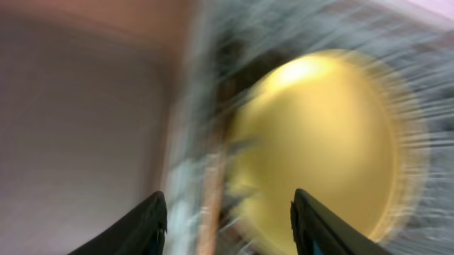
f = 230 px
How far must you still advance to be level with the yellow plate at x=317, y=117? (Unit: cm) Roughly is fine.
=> 21 centimeters
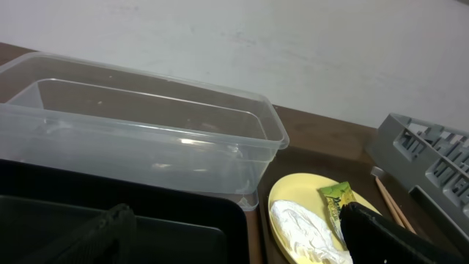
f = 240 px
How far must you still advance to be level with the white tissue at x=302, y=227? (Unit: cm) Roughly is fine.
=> 13 centimeters
